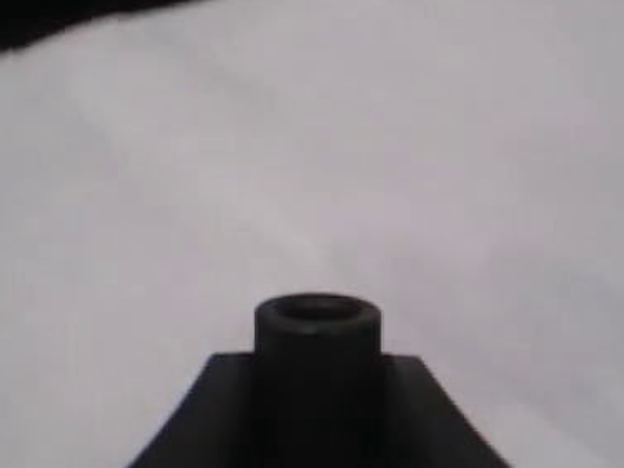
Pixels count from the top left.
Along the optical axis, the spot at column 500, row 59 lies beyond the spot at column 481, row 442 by 25.1 inches.
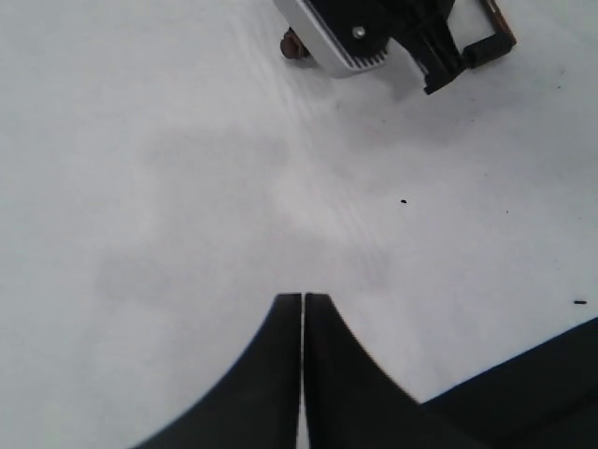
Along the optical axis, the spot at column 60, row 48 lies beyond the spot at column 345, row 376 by 10.9 inches.
